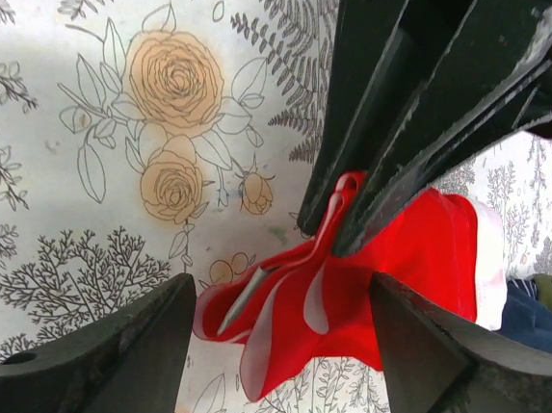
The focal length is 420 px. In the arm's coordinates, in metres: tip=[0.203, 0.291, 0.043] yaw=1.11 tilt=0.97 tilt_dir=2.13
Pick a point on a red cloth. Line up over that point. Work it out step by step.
Red cloth: at (303, 321)
Where the gripper would land: (281, 283)
Error right in the image ≈ 0.001 m
Error up in the image ≈ -0.011 m
Image right, in the arm's axes = (cos(yaw), sin(yaw)) = (cos(1.11), sin(1.11)) = (0.445, 0.896)
Image up, in the arm's axes = (-sin(yaw), cos(yaw)) = (-0.896, 0.445)
Move = error right × image right + error up × image up = 0.001 × (0.445, 0.896) + (-0.011) × (-0.896, 0.445) = (0.010, -0.004) m
New position = tip + move = (0.203, 0.291) + (0.010, -0.004) = (0.213, 0.287) m
Length of the move = √(0.010² + (-0.004)²) = 0.011 m
Lined up before moving (within 0.02 m)? 0.011 < 0.02, so yes
